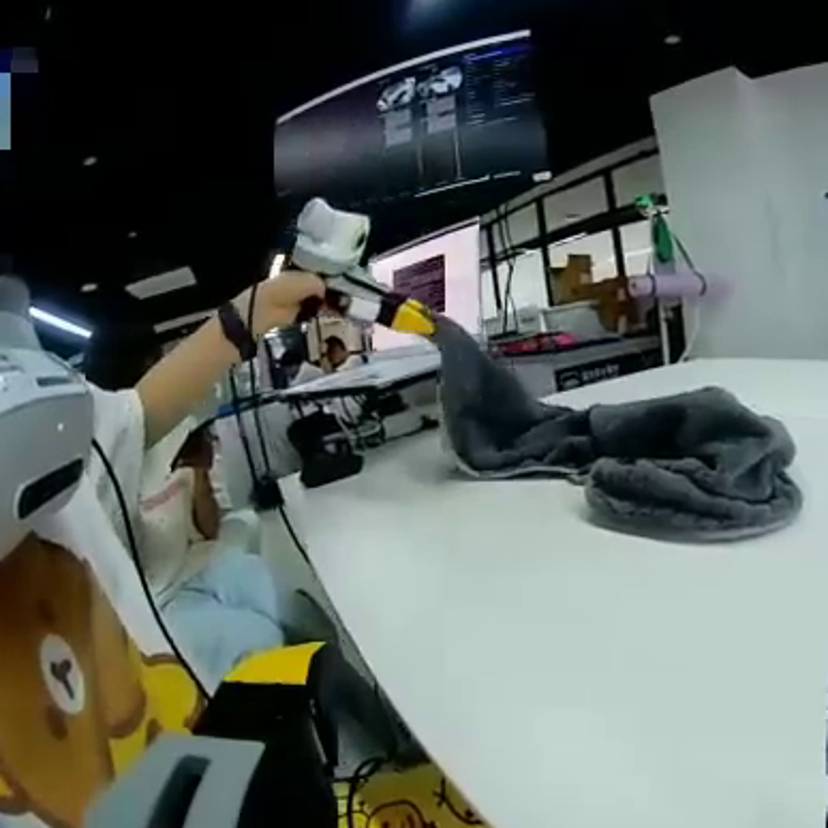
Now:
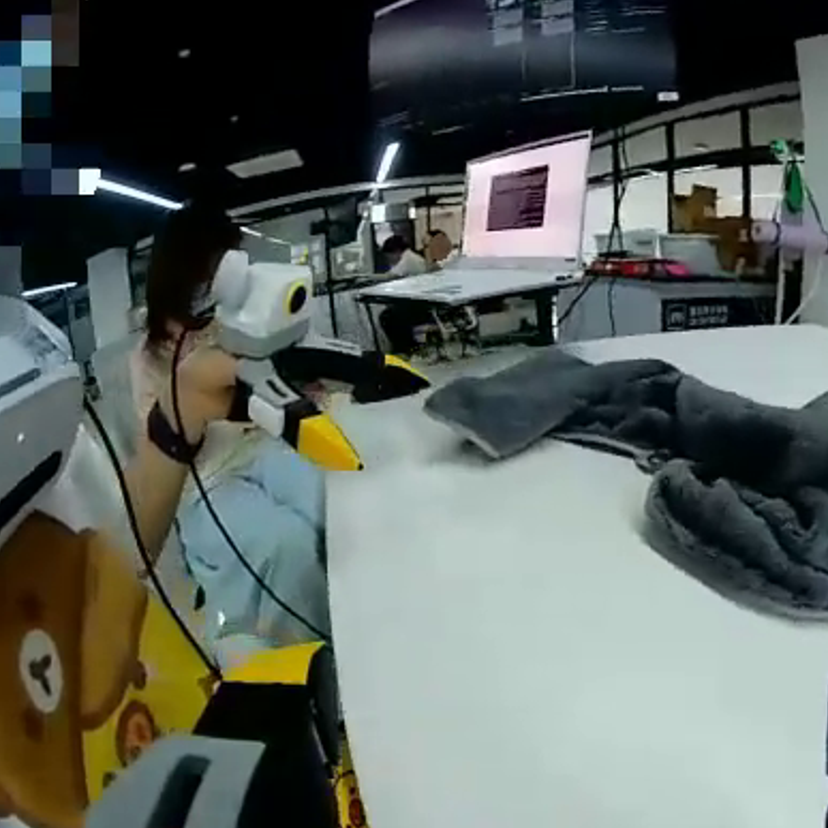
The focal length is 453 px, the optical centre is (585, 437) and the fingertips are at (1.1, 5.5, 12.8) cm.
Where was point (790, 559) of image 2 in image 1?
[708, 495]
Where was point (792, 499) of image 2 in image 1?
[697, 454]
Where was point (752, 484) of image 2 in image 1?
[664, 456]
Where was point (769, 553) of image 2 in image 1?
[691, 498]
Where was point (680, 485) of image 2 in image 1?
[609, 472]
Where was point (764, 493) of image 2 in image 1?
[675, 457]
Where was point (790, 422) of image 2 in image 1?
[681, 401]
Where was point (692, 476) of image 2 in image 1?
[617, 463]
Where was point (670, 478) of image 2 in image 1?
[600, 470]
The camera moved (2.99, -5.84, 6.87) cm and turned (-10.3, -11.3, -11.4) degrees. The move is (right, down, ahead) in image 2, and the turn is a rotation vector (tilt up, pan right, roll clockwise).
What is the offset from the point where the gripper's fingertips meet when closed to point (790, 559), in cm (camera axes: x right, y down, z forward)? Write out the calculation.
In image 1: (708, 495)
Lens distortion: too large to triangulate
Depth: about 23.7 cm
Right of the camera: about 11.9 cm
Down from the camera: about 7.0 cm
Offset = (right, down, depth) - fingertips = (11.9, 7.0, 23.7) - (1.1, 5.5, 12.8) = (10.8, 1.5, 10.9) cm
Is that point where the fingertips would close? no
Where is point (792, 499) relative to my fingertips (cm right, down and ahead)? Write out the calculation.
In image 1: (697, 454)
Lens distortion: noticeable, but triangulation still works here
With the camera's turn undone = (697, 454) rotated by (10.3, 11.3, 11.4) degrees = (801, 404)
Parallax in y = 404 - 499 = -95 px
Pixels from centre = 404 - 437 = -33 px
Depth = (focal length * move down - pixels from centre * move ahead) / parallax = (453 * (-5.84) - (-33) * 6.87) / (-95) = (-2645.52 - (-226.71)) / (-95) = -2418.81 / (-95) = 25.5 cm
Right of the camera: about 12.7 cm
Down from the camera: about 3.8 cm
Offset = (right, down, depth) - fingertips = (12.7, 3.8, 25.5) - (1.1, 5.5, 12.8) = (11.6, -1.7, 12.7) cm
Is that point where the fingertips would close? no
